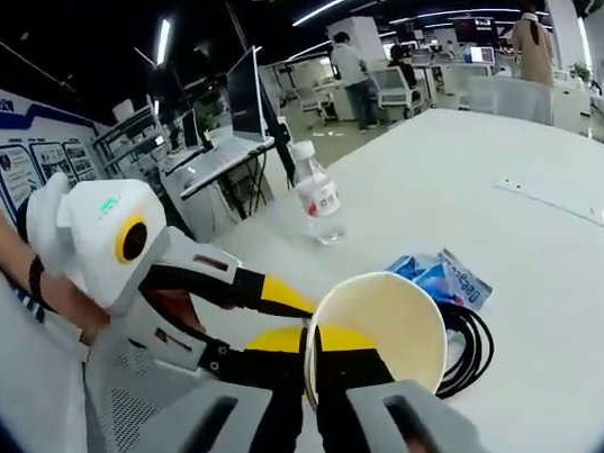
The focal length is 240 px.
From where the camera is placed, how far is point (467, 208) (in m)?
0.35

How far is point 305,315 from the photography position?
175 millimetres

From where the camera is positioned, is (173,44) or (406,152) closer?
(406,152)

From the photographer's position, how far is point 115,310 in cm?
9.9

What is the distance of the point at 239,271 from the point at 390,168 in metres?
0.52

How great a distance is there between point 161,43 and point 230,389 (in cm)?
438.4

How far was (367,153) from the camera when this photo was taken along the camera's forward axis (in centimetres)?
68.5

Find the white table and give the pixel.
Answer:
[562, 328]

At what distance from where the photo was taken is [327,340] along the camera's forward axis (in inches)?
3.57

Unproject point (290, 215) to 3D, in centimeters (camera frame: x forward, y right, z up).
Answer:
(53.8, -2.5, 2.6)

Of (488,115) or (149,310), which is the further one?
(488,115)

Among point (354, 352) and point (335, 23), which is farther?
point (335, 23)

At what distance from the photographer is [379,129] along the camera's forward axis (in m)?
3.23

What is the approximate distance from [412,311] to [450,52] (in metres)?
5.95

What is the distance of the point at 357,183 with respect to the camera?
1.825 feet

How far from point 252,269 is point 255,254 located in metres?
0.04

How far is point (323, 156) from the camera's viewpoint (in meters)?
3.01

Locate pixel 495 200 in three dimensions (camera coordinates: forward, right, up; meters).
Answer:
(0.339, 0.368, 0.046)
